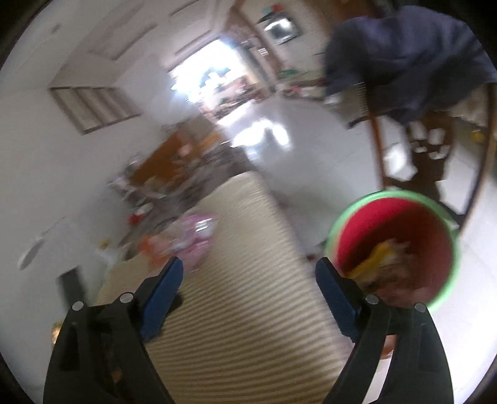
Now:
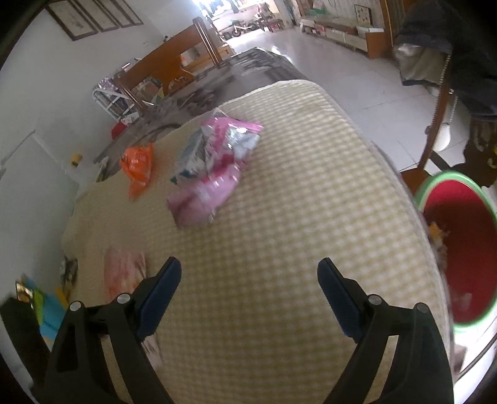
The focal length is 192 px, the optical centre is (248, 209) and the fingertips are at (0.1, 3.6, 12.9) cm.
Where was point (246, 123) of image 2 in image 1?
[207, 216]
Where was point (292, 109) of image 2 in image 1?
[236, 198]
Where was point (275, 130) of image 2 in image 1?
[226, 215]
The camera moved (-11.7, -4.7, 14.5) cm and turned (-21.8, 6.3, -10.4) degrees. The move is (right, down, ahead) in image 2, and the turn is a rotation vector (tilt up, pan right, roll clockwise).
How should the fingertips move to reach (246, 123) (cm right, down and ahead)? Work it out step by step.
Match in image 1: (207, 216)
Lens distortion: small
With the camera's turn undone = (207, 216) rotated by (21.8, -6.3, 10.4) degrees = (187, 129)
Parallax in x = 187 − 246 = -59 px
Pixels from centre = 187 − 248 = -61 px
Depth = (focal length × move right − pixels from centre × move ahead) ÷ parallax = (192 × (-11.7) − (-61) × 14.5) ÷ (-59) = (-2246.4 − (-884.5)) ÷ (-59) = -1361.9 ÷ (-59) = 23.1 cm
Right of the camera ≈ -0.3 cm
Down from the camera ≈ -11.2 cm
Offset = (right, down, depth) − fingertips = (-0.3, -11.2, 23.1) − (0.1, 3.6, 12.9) = (-0.4, -14.8, 10.2) cm
Is that point where the fingertips would close? no
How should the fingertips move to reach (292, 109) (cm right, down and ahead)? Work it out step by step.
Match in image 1: (236, 198)
Lens distortion: too large to triangulate
Depth by eye ≈ 24.8 cm
Right of the camera ≈ 6.4 cm
Down from the camera ≈ -14.7 cm
Offset = (right, down, depth) − fingertips = (6.4, -14.7, 24.8) − (0.1, 3.6, 12.9) = (6.3, -18.3, 11.9) cm
Is that point where the fingertips would close? no
